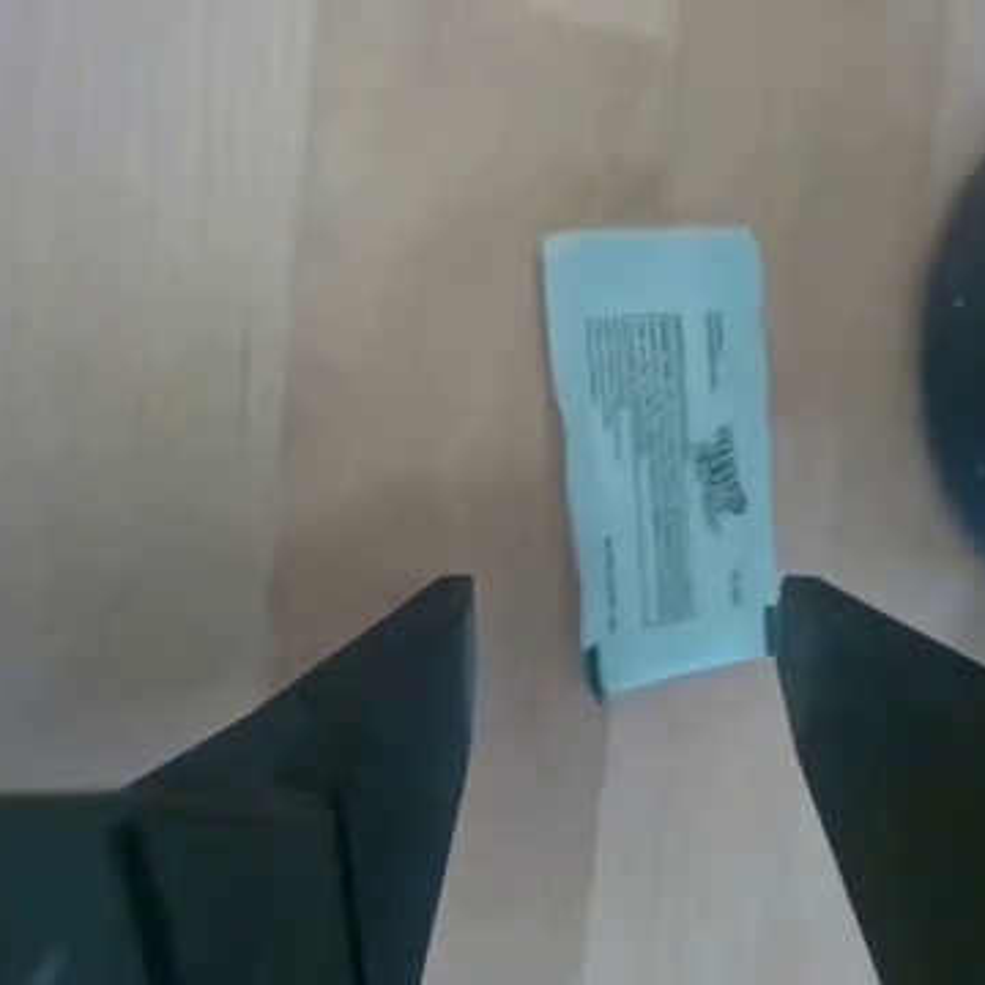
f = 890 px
Where would you grab the pale green paper sachet located at (666, 482), its left or right side, to pull it out toward the nearest side edge of the image?
Right.

The pale green paper sachet located at (666, 482) lands on which side, left or right, if the image is flipped top-to-bottom?
Right.

